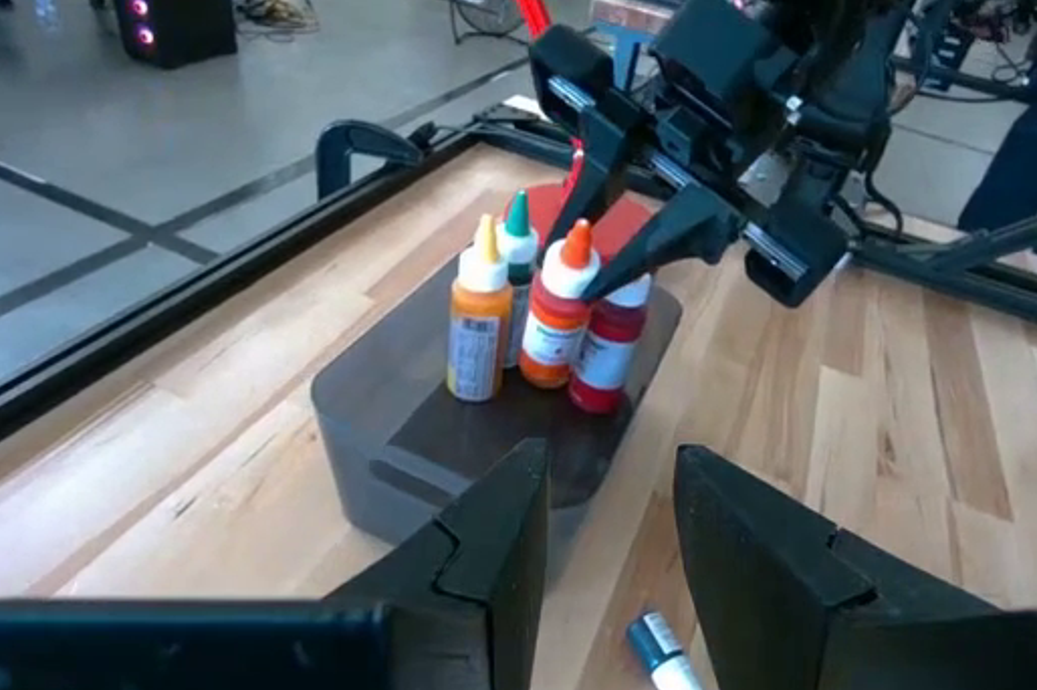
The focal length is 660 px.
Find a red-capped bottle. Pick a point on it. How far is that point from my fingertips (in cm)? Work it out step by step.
Where the fingertips would meet: at (625, 477), depth ≈ 11.0 cm
Red-capped bottle: at (616, 323), depth ≈ 35.3 cm
Forward = object depth − fingertip depth = 35.3 − 11.0 = 24.3 cm
Right of the fingertips ≈ 1.7 cm
Down from the fingertips ≈ -4.0 cm
Straight-line distance = √(forward² + right² + down²) = √(24.3² + 1.7² + (-4.0)²) = 24.7 cm
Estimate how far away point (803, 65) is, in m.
0.32
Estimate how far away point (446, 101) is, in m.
3.43
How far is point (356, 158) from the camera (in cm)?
64.4
